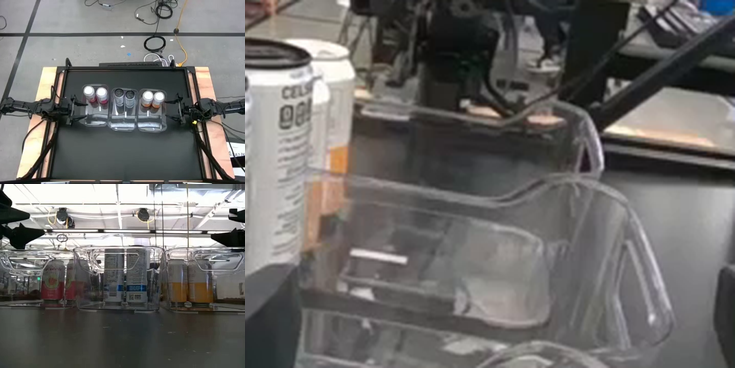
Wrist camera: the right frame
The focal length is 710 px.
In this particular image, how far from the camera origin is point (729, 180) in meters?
0.76

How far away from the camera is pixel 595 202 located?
381 millimetres

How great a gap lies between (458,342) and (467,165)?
27.9 cm

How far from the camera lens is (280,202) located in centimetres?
31.8

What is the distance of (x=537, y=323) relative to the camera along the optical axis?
42.3cm

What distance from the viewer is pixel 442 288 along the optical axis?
431 mm

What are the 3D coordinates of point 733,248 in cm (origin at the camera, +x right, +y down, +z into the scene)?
(19.7, 5.2, 58.5)

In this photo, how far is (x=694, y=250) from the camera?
0.57m

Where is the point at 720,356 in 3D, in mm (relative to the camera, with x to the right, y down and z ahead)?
(135, 101, 423)

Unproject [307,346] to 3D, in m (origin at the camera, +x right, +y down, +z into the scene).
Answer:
(-0.092, 0.082, 0.354)

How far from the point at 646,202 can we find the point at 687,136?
0.25 meters

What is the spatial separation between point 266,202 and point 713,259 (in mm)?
367

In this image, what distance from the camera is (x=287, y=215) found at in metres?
0.32

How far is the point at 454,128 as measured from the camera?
68.2cm

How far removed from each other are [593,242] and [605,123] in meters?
0.40

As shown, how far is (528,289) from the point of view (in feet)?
1.42
